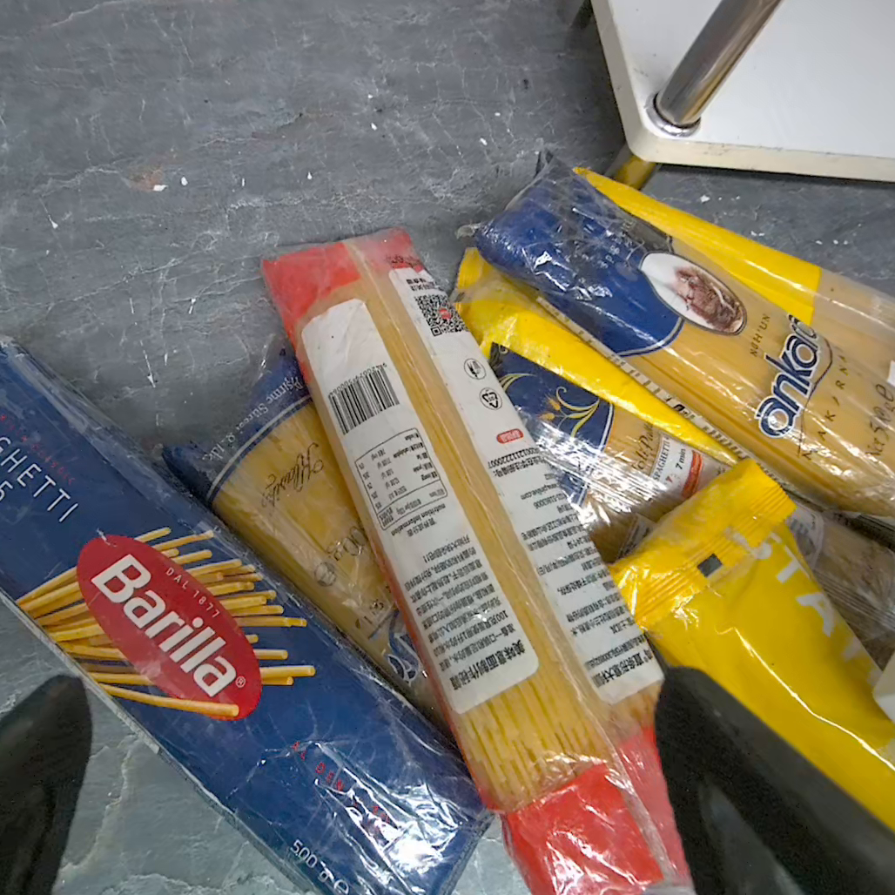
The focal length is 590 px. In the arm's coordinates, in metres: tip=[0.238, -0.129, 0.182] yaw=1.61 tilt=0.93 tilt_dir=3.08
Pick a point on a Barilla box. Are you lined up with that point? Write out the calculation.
Barilla box: pixel (176, 609)
Where the gripper would land if lowered straight down: (325, 704)
Gap right in the picture ≈ -0.056 m
Gap up in the picture ≈ 0.030 m
Picture right, in the arm's axes = (cos(yaw), sin(yaw)) = (cos(1.61), sin(1.61)) = (-0.039, 0.999)
Picture up, in the arm's axes = (-sin(yaw), cos(yaw)) = (-0.999, -0.039)
Move = gap right × picture right + gap up × picture up = -0.056 × (-0.039, 0.999) + 0.030 × (-0.999, -0.039) = (-0.028, -0.057) m
Goal = tip + move = (0.238, -0.129) + (-0.028, -0.057) = (0.210, -0.186) m
Length of the move = √((-0.028)² + (-0.057)²) = 0.064 m
Lined up (within 0.02 m)? 0.064 ≥ 0.02, so no
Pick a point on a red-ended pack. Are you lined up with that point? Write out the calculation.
Red-ended pack: pixel (466, 536)
Where the gripper would land if lowered straight down: (325, 704)
Gap right in the picture ≈ 0.049 m
Gap up in the picture ≈ 0.052 m
Picture right, in the arm's axes = (cos(yaw), sin(yaw)) = (cos(1.61), sin(1.61)) = (-0.039, 0.999)
Picture up, in the arm's axes = (-sin(yaw), cos(yaw)) = (-0.999, -0.039)
Move = gap right × picture right + gap up × picture up = 0.049 × (-0.039, 0.999) + 0.052 × (-0.999, -0.039) = (-0.054, 0.047) m
Goal = tip + move = (0.238, -0.129) + (-0.054, 0.047) = (0.184, -0.082) m
Length of the move = √((-0.054)² + 0.047²) = 0.072 m
Lined up (within 0.02 m)? 0.072 ≥ 0.02, so no
